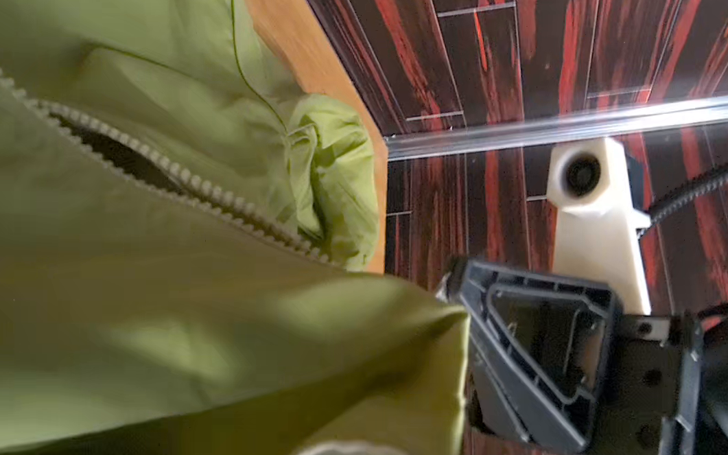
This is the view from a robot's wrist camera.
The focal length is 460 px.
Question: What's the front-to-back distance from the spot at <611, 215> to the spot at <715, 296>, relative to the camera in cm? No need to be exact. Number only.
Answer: 44

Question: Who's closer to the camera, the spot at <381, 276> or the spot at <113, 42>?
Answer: spot at <381, 276>

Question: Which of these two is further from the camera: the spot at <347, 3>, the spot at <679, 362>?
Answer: spot at <347, 3>

